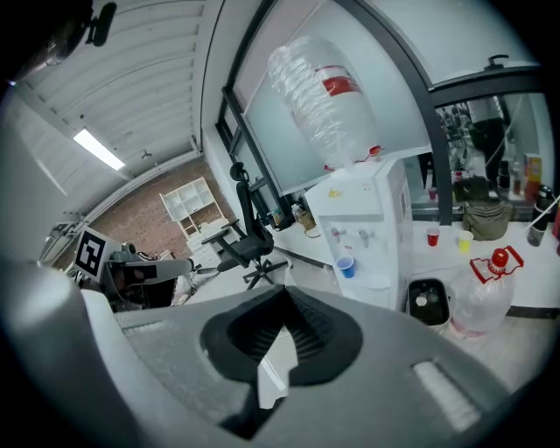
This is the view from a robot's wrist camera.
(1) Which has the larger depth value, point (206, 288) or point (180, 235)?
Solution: point (180, 235)
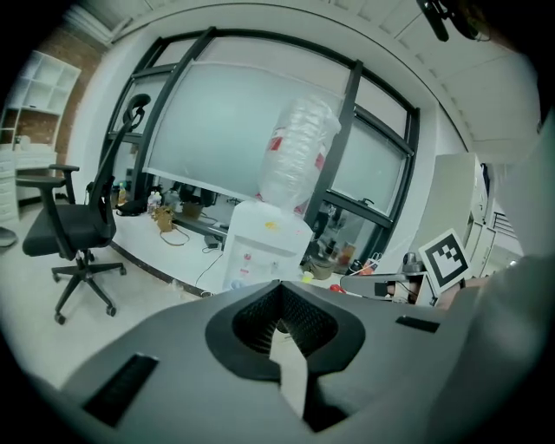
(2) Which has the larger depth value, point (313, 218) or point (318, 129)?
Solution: point (313, 218)
